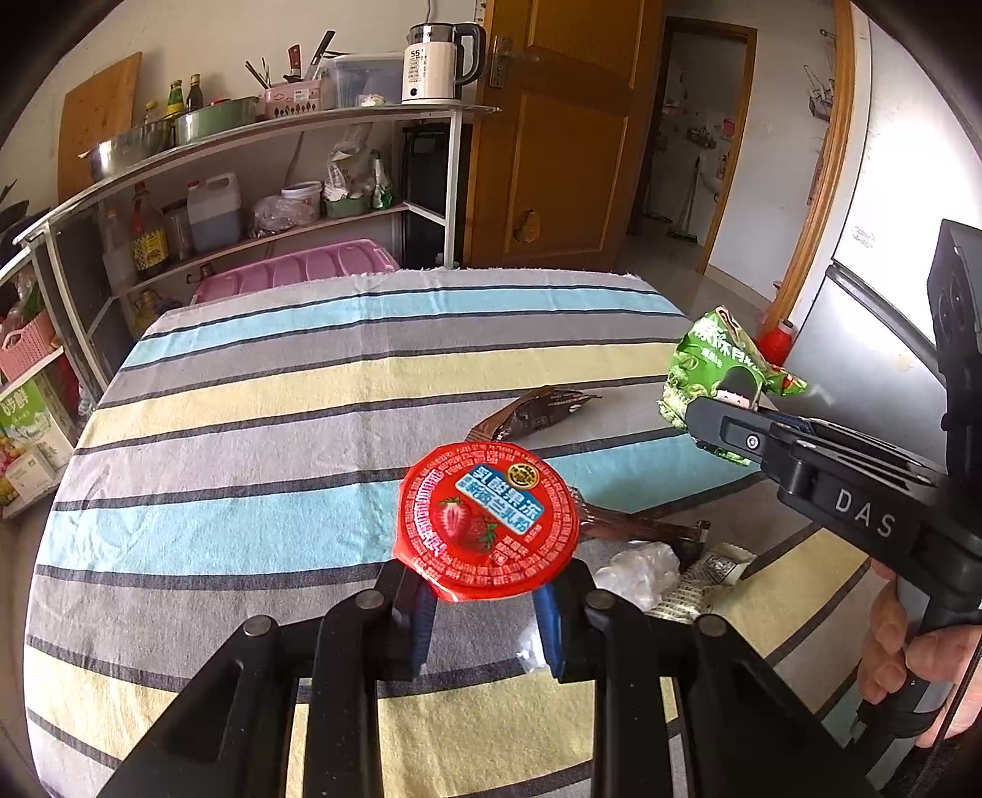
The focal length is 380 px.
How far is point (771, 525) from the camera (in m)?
0.176
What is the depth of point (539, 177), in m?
1.021
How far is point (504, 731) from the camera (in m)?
0.106
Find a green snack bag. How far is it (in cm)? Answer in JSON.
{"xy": [717, 344], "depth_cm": 14.3}
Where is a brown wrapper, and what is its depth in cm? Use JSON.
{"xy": [540, 408], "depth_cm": 20.6}
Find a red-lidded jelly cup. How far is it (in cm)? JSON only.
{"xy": [489, 525], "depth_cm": 8.7}
